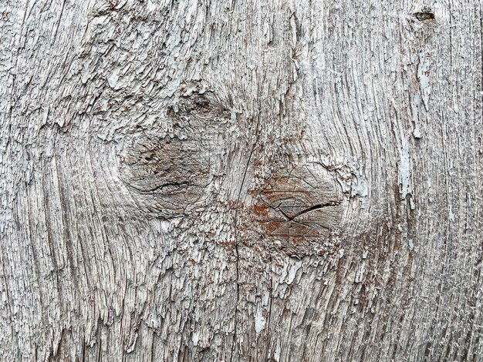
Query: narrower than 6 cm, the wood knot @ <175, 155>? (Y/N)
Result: Y
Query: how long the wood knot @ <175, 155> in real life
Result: It comes to about 4.8 cm.
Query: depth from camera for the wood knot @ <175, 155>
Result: It's about 22.1 cm away.
